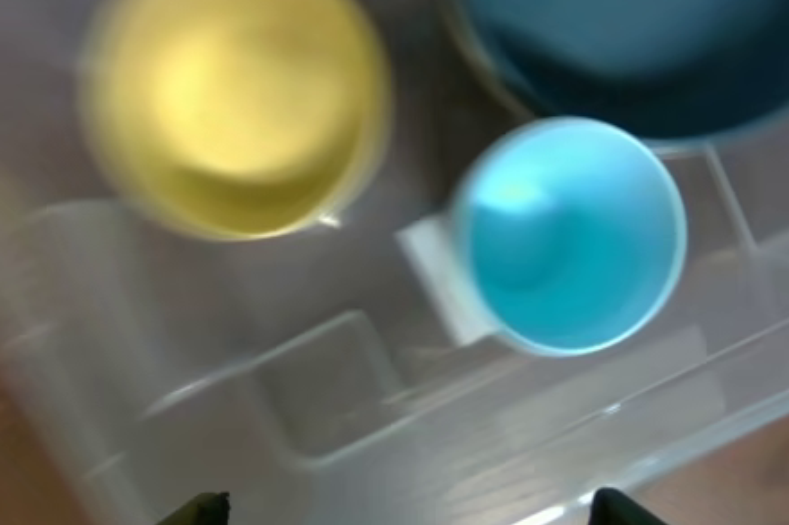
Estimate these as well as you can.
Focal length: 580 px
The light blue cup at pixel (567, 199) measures 78 mm across.
